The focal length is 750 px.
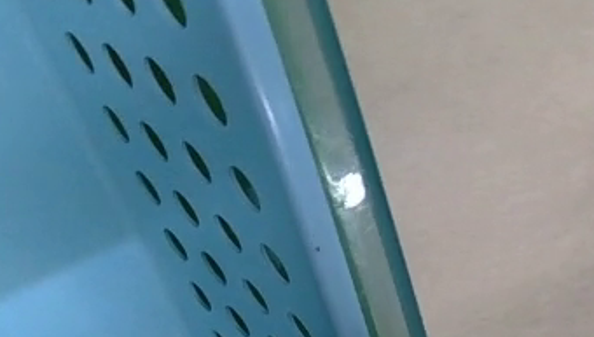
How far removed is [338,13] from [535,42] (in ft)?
0.246

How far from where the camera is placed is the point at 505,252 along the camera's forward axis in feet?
0.888

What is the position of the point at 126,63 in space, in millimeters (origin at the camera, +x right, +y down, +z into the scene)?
(-28, -17, 134)

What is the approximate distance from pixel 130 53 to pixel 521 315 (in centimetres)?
20.6

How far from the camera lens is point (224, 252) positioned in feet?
0.469

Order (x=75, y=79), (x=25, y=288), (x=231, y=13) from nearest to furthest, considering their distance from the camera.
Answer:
(x=231, y=13) → (x=75, y=79) → (x=25, y=288)

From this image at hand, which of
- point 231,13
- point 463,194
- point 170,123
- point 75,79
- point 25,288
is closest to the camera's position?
point 231,13

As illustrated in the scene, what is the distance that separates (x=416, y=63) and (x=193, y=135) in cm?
12.4

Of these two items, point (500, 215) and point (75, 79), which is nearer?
point (75, 79)

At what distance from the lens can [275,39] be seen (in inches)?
3.87

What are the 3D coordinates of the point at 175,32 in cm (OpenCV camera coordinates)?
(-1.6, -1.9, 11.0)

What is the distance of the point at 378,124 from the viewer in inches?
9.21

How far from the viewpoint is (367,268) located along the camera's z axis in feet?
0.373

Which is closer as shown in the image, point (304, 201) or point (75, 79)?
point (304, 201)

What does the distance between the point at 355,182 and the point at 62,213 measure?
0.323 ft

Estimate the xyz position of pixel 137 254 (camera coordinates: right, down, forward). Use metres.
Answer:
(-0.039, 0.021, 0.191)

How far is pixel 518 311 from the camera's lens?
0.281 m

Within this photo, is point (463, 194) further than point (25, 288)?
Yes

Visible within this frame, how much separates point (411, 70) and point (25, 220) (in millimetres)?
118

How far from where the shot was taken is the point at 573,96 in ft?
0.864

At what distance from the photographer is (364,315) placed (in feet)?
0.380

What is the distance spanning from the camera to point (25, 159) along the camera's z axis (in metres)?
0.179

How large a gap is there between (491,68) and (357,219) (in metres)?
0.151
